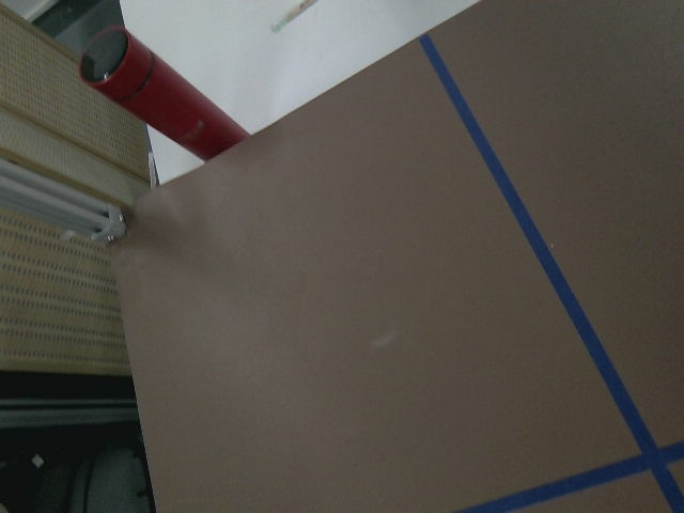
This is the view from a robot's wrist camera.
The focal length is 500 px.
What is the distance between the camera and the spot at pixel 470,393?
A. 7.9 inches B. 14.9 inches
B.
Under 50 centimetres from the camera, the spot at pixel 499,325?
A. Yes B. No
A.
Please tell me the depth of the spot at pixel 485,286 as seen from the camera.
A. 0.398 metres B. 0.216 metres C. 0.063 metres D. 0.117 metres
A.
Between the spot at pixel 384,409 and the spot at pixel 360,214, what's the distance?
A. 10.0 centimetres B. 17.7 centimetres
B.
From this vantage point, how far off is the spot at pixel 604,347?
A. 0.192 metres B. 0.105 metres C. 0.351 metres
C.
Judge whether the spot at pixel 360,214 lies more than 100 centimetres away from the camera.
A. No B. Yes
A.
